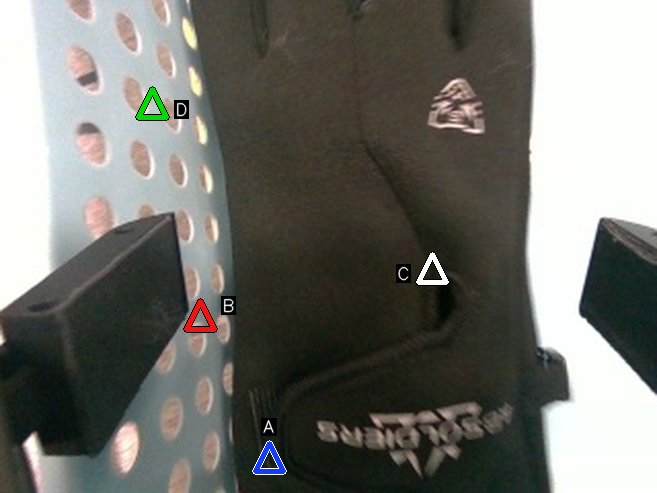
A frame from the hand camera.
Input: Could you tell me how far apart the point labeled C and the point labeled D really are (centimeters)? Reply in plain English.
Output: Straight-line distance, the point labeled C to the point labeled D: 7.8 cm.
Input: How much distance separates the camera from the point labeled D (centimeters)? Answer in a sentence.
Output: Along the camera's viewing axis, the point labeled D is 10.9 cm out.
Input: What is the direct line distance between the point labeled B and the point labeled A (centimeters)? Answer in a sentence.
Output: The estimated distance from the point labeled A to the point labeled B is 4.2 cm.
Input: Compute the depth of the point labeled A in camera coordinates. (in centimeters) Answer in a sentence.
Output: From the viewpoint of this photo, the point labeled A is 11.8 cm away.
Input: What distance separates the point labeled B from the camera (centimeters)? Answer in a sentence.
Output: Along the camera's viewing axis, the point labeled B is 11.4 cm out.
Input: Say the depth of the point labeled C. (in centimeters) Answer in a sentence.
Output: Measured from the camera, the point labeled C is 10.7 cm away.
